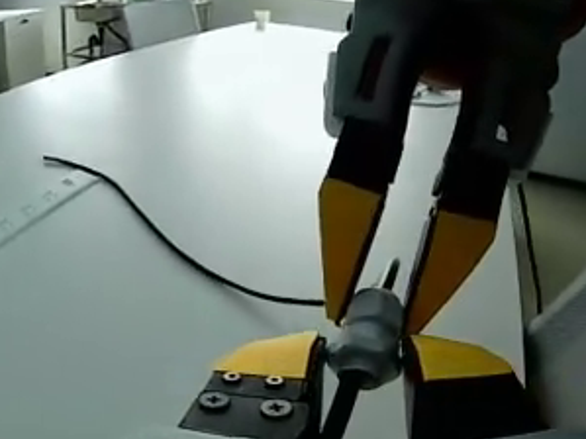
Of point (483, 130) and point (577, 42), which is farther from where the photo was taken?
point (577, 42)

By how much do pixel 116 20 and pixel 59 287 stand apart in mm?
3075

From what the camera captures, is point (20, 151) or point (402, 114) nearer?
point (402, 114)

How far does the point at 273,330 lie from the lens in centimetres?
37.2

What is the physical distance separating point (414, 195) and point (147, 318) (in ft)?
1.321

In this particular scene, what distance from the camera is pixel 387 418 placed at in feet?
0.962

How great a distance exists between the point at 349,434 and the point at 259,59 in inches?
46.85

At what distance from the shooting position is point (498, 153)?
0.130 meters

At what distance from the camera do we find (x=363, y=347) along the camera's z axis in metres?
0.115

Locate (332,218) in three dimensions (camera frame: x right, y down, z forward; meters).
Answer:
(0.013, 0.000, 0.140)

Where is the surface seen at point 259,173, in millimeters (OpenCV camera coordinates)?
(-50, -68, 617)

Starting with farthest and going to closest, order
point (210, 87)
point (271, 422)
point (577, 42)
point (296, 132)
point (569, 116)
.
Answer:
point (569, 116) > point (577, 42) > point (210, 87) > point (296, 132) > point (271, 422)

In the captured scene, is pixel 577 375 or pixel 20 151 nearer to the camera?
pixel 577 375

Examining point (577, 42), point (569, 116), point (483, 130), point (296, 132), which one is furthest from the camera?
point (569, 116)

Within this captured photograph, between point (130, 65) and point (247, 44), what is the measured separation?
1.700 ft

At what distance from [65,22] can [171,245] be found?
11.211ft

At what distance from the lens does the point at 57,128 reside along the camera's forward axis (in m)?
0.714

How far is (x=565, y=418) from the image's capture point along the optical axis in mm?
265

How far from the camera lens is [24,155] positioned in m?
0.614

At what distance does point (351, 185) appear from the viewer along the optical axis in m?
0.139

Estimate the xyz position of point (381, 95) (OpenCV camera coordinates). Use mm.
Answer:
(31, -44, 140)

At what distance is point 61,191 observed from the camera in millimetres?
535

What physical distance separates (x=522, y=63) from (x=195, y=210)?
1.481ft
